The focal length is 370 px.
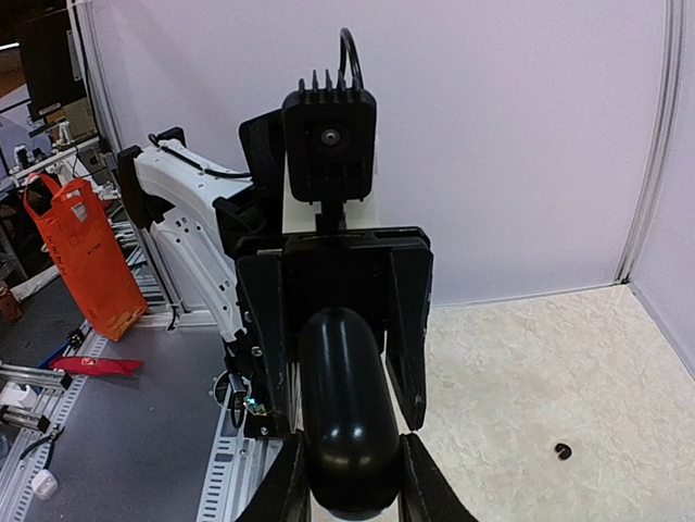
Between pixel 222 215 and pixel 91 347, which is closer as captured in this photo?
pixel 222 215

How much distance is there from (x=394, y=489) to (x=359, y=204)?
14.6 cm

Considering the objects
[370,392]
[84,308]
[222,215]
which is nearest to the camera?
[370,392]

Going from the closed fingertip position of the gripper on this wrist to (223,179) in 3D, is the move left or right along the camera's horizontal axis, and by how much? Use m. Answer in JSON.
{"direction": "left", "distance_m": 0.124}

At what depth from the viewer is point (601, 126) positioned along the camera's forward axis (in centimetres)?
53.5

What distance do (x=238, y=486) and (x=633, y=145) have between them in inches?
35.20

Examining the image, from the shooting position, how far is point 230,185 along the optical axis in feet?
1.097

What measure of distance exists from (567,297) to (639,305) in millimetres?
175

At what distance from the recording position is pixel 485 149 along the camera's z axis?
571 mm

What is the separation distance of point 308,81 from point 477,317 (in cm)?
50.5

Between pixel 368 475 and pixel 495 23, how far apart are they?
1.951ft

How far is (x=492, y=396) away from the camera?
1.700ft

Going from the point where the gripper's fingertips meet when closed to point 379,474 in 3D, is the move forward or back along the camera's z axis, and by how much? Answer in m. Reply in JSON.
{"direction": "back", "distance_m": 0.022}

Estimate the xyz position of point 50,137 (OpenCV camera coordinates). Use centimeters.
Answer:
(-303.2, -123.8, 277.2)

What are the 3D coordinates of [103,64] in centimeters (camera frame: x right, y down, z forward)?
(-41.5, -32.9, 47.1)

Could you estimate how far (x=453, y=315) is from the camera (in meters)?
0.676

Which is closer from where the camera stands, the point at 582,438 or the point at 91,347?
the point at 582,438

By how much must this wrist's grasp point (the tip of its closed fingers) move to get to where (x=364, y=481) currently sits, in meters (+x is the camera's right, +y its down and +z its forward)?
(0.002, -0.005, -0.023)

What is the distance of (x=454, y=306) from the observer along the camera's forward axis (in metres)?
0.750

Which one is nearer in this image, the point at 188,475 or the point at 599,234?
the point at 188,475

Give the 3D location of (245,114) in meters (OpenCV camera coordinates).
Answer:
(-0.162, -0.228, 0.539)

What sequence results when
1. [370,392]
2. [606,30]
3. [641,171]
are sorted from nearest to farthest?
[370,392]
[606,30]
[641,171]

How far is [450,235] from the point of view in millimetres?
665

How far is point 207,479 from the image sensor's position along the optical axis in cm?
44.2

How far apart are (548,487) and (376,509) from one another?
0.469m

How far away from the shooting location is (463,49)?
0.479 metres

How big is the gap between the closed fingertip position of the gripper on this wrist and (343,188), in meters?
0.102
